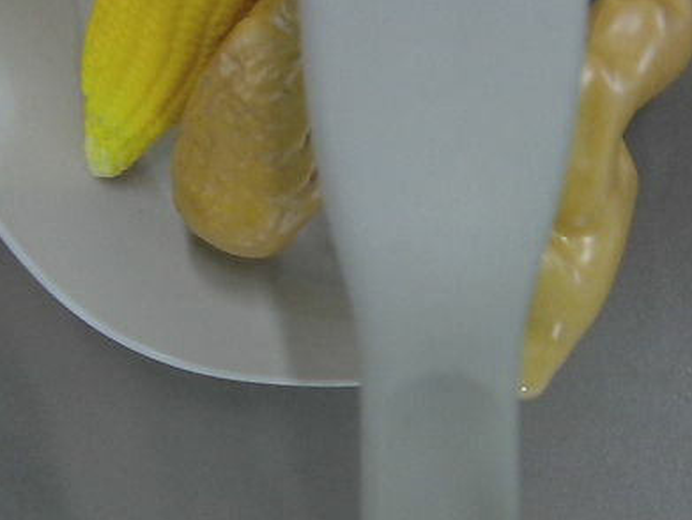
Pixel column 553, row 517 is at a depth of 34.7 centimeters.
Pixel column 61, row 152 lies at roughly 28.0 centimeters from the camera.
In this image, the depth of pixel column 261, row 510 is roughly 36.7 centimeters.
Seen from the camera, pixel column 294, row 220 lies at a depth of 25.1 centimeters.
From the viewpoint of this photo, pixel column 432, row 328 is 11.5 centimeters away.
The depth of pixel column 485, row 131 is 10.7 centimeters.
The camera's distance to pixel column 489, row 345 comes out to 11.7 centimeters.
